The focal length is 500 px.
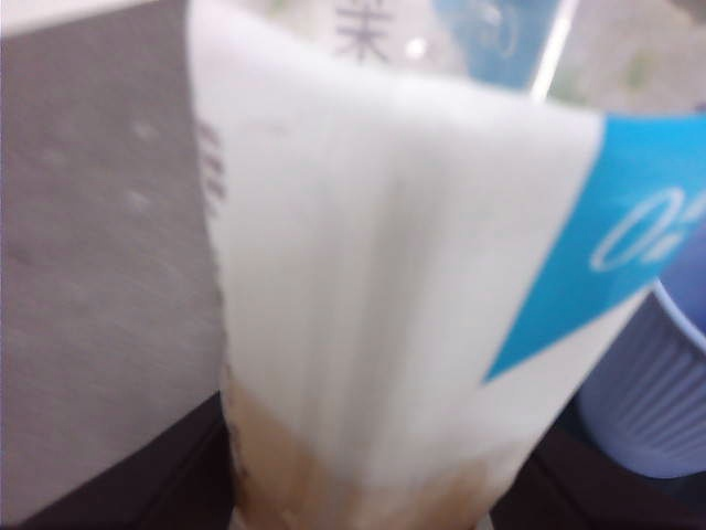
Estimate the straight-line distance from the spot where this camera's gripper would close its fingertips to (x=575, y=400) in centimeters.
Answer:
14.0

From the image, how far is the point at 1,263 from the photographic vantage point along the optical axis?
0.29m

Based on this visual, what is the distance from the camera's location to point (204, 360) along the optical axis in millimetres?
252

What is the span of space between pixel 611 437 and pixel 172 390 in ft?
0.64

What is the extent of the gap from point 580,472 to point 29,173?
0.37 m

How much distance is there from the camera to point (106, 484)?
76mm

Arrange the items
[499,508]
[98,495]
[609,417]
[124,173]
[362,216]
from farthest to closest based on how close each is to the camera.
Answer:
1. [124,173]
2. [609,417]
3. [499,508]
4. [98,495]
5. [362,216]

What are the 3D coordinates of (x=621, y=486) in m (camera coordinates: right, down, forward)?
(0.038, 0.032, 0.074)

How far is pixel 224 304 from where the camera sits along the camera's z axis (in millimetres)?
57

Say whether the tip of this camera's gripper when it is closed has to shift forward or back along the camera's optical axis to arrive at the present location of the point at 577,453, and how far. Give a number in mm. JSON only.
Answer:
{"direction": "back", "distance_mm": 41}

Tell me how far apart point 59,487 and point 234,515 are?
6.51 inches

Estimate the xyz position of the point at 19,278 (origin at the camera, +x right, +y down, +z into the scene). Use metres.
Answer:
(-0.194, 0.007, 0.285)

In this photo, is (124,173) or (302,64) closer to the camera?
(302,64)

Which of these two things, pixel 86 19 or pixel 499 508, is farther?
pixel 86 19

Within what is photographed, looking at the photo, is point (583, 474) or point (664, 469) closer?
point (583, 474)

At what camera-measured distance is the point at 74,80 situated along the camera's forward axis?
40.0 cm

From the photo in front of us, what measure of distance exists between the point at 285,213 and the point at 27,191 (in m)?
0.35

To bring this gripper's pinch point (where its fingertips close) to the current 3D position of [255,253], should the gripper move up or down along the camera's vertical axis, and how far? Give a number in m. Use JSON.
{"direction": "up", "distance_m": 0.031}

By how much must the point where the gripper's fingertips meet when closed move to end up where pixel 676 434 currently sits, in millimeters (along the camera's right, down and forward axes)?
(99, 24, 37)

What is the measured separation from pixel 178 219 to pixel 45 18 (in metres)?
0.29

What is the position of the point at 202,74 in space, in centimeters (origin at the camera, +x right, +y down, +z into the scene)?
(-2.0, -2.4, 6.4)

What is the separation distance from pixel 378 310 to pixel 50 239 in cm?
31.7

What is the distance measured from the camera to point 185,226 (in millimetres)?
305

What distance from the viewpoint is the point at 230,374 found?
0.06m

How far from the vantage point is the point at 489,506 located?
8.0 centimetres

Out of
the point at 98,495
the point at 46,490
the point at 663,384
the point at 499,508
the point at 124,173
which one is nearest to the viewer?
the point at 98,495

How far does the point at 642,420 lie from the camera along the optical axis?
0.554ft
